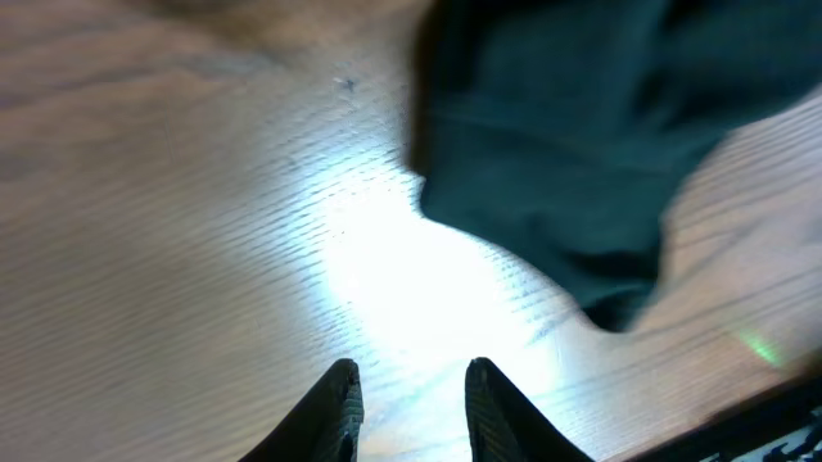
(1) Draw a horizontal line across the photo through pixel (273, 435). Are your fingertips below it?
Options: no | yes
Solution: no
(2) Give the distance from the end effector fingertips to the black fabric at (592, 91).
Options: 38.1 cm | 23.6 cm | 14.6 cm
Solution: 14.6 cm
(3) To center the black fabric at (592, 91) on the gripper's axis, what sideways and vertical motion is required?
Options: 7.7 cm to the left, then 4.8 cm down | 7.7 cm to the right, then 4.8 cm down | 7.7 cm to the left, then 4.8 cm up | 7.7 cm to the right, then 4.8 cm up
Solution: 7.7 cm to the right, then 4.8 cm up
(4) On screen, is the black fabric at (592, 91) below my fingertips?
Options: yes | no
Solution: no
